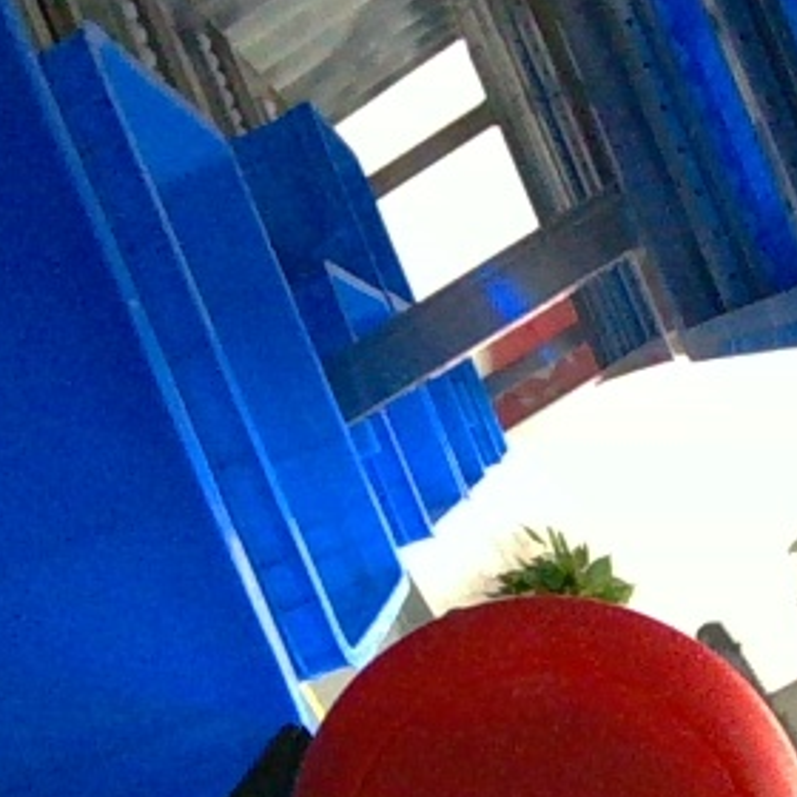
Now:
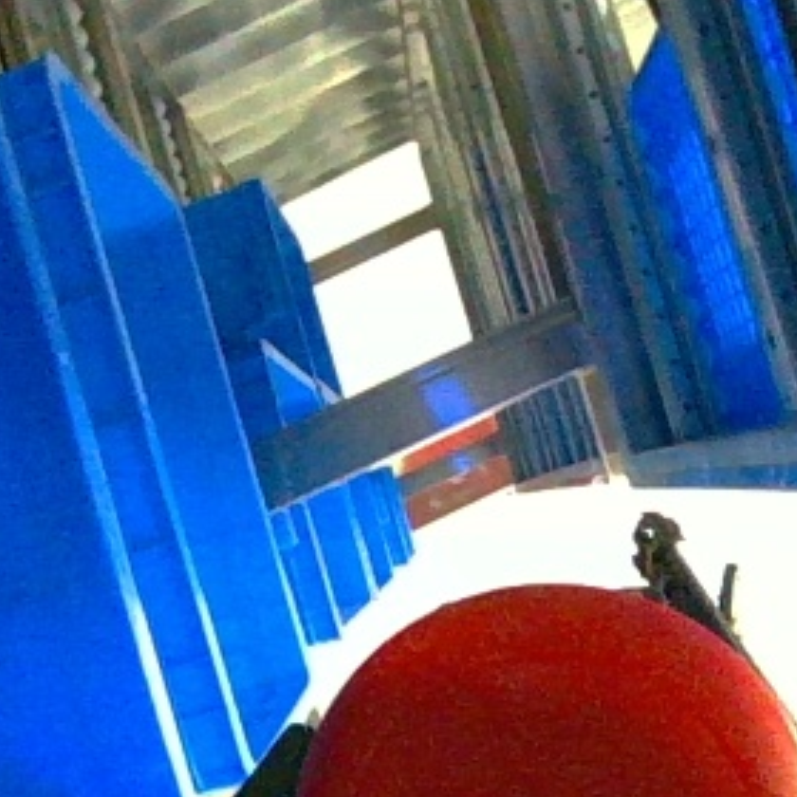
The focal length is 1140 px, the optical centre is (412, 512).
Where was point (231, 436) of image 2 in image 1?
[303, 357]
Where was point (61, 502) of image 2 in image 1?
[144, 430]
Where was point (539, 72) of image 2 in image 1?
out of view
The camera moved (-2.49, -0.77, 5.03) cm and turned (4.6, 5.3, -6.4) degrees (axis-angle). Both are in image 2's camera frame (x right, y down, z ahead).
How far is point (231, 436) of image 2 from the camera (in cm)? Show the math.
Same point in image 1: (303, 357)
Lens distortion: small
With the camera's turn undone = (303, 357) rotated by (-4.6, -5.3, 6.4) degrees = (210, 431)
Shift in x = 210 - 231 = -21 px
Pixels from centre = 210 - 412 = -202 px
Depth = (focal length · move right - pixels from centre · move ahead) / shift = (1140 · (-2.49) - (-202) · 5.03) / (-21) = (-2838.6 - (-1016.06)) / (-21) = -1822.54 / (-21) = 86.8 cm
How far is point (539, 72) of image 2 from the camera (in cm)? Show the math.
Same point in image 1: out of view, so can't triangulate
Depth ≈ 94.1 cm
